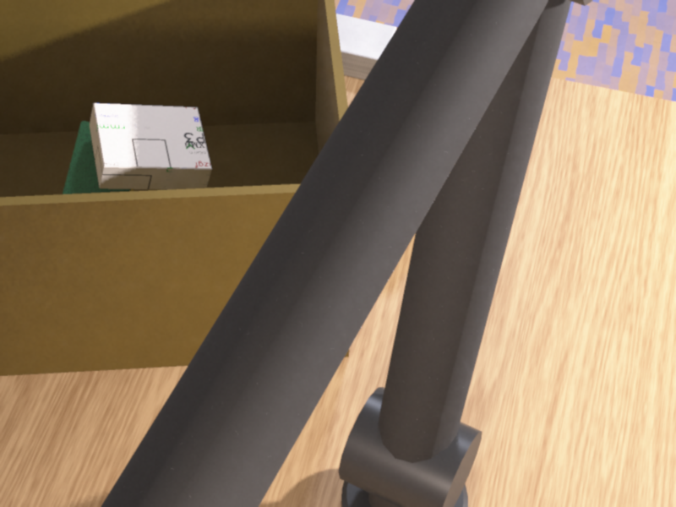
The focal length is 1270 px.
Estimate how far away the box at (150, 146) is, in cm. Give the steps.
Real size ≈ 9.4 cm
Edge pixels: (93, 146), (205, 146)
Apparent size = 205 - 93 = 112 px
Distance from the camera = focal length × real size / apparent size = 1270 × 9.4 / 112 = 106.6 cm
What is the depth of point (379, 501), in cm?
96.2
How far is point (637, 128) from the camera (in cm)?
130.8
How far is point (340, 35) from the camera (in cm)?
133.8
